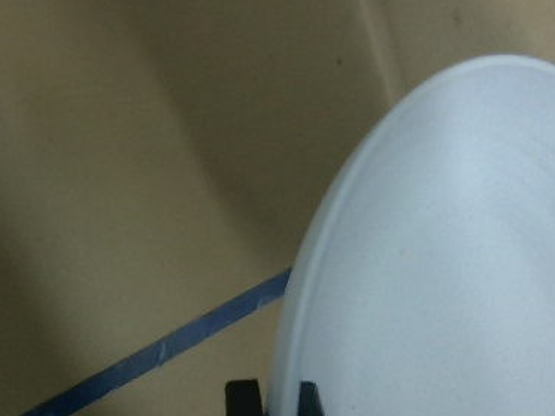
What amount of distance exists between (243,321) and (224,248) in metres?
0.037

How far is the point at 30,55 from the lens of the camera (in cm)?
25.1

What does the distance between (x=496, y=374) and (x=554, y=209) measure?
0.055 m

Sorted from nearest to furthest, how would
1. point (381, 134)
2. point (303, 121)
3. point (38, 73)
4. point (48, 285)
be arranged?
1. point (381, 134)
2. point (38, 73)
3. point (48, 285)
4. point (303, 121)

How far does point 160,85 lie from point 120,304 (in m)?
0.092

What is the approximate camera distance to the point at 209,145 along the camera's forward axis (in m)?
0.285

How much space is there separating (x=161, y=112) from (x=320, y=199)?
0.266 feet

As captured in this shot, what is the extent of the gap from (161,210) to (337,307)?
0.376 ft

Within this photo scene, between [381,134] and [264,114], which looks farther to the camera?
[264,114]

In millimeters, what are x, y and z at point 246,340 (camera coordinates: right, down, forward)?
(-14, 59, 315)

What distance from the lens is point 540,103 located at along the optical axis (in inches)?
8.31

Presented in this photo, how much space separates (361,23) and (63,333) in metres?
0.179

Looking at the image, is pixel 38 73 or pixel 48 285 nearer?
pixel 38 73

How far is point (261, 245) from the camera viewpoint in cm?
30.5

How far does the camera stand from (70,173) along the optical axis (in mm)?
266

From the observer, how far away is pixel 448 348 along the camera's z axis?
215 millimetres

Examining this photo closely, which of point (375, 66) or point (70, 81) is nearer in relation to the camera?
point (70, 81)

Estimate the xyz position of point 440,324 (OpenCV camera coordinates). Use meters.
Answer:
(0.048, 0.034, 0.213)

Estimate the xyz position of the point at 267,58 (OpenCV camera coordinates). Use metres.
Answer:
(-0.004, -0.062, 0.286)

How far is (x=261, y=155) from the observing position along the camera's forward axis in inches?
11.61

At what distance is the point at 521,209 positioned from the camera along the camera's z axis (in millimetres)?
223

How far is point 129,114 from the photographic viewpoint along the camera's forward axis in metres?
0.270

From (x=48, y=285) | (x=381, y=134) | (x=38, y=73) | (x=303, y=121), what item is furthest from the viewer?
(x=303, y=121)
